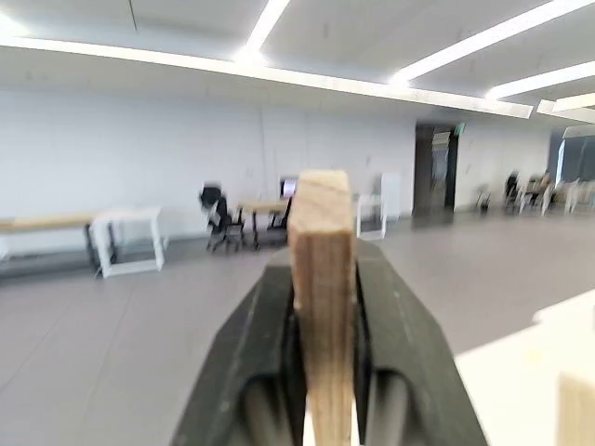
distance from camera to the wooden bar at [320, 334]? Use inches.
Approx. 2.7 inches.

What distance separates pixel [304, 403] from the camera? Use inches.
Approx. 3.0 inches.

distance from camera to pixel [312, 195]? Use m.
Approx. 0.070 metres.

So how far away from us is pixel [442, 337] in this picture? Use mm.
Approx. 61 millimetres.

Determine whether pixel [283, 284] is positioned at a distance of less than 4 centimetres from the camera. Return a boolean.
False

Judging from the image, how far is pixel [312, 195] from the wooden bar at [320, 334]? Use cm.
Approx. 3.5 centimetres.

